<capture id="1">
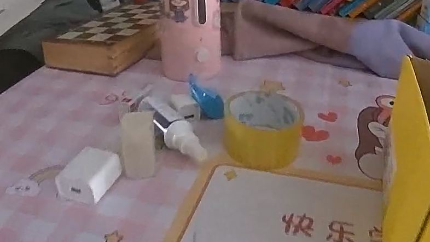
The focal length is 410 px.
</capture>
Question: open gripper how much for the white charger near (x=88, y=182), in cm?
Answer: 6.2 centimeters

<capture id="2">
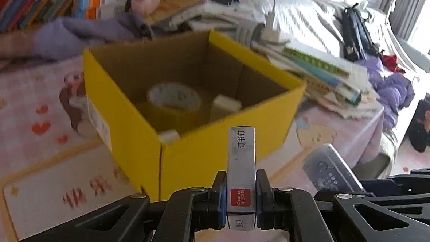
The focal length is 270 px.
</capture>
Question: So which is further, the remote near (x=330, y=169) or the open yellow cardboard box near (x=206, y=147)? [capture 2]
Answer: the open yellow cardboard box

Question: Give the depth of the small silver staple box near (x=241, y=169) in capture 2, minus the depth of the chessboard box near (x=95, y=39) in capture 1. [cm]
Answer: -45.7 centimeters

